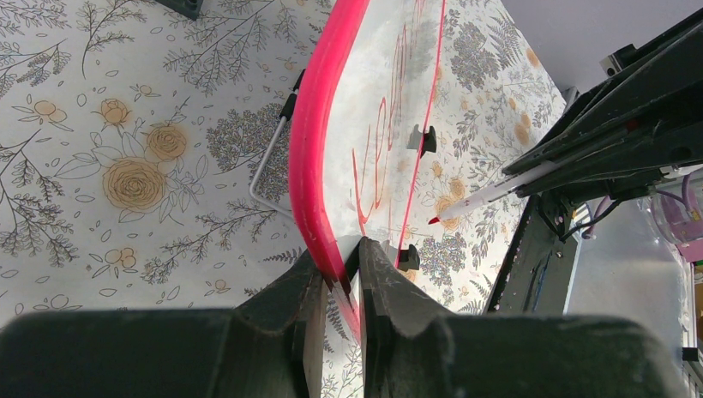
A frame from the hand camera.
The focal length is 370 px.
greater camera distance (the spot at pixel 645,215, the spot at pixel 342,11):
The spot at pixel 645,215.
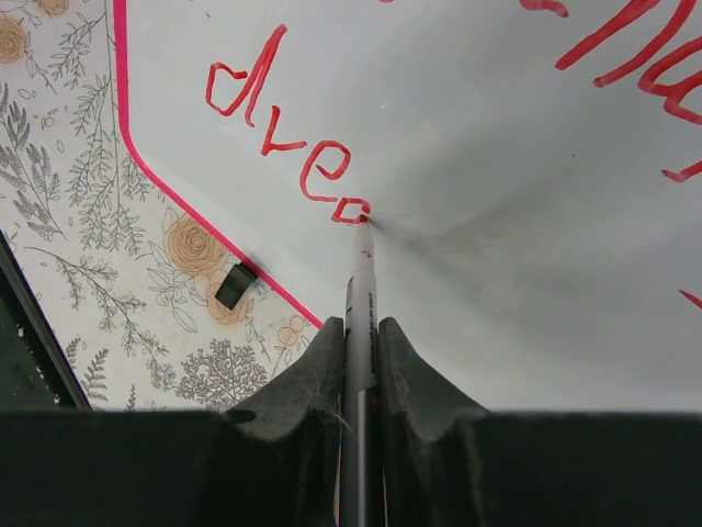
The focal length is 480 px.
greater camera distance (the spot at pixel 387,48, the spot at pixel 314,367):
The spot at pixel 387,48.
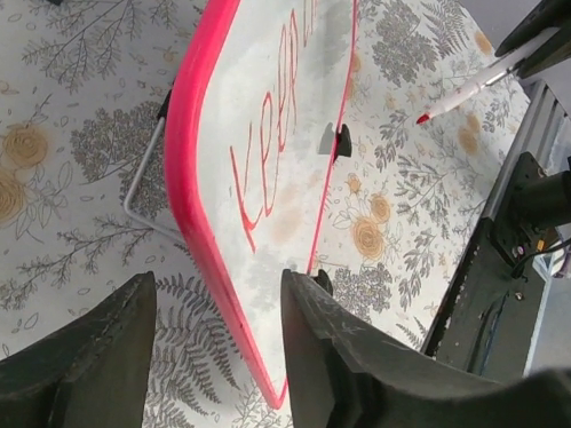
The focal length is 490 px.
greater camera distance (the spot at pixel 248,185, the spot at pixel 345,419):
The spot at pixel 248,185.
